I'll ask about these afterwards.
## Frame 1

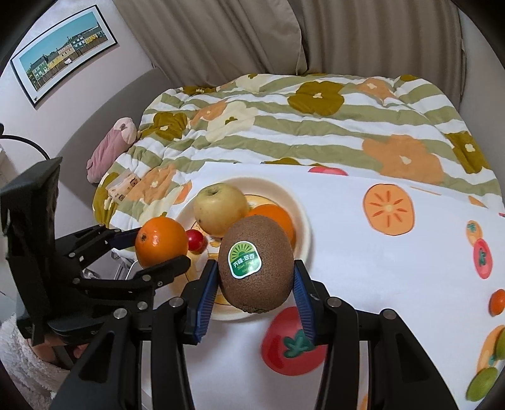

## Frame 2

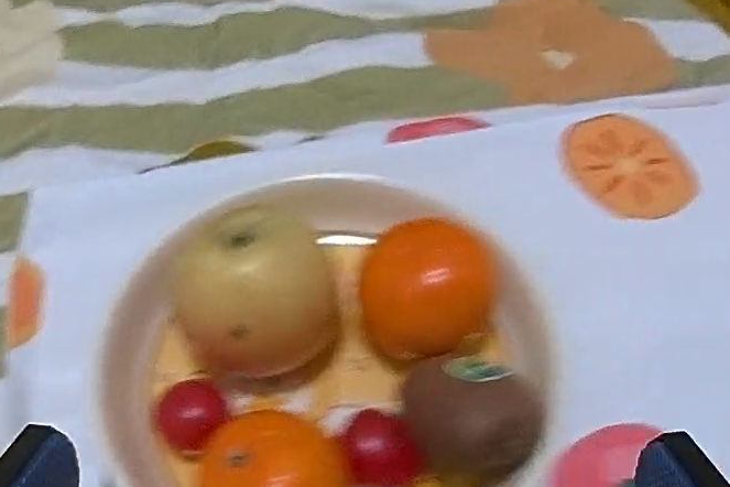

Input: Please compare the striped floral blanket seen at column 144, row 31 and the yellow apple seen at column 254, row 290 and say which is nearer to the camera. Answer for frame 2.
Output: yellow apple
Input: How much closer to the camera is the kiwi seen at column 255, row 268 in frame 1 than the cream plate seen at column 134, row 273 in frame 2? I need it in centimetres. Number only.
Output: 19.7
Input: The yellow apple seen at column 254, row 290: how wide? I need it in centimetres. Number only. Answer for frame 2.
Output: 6.9
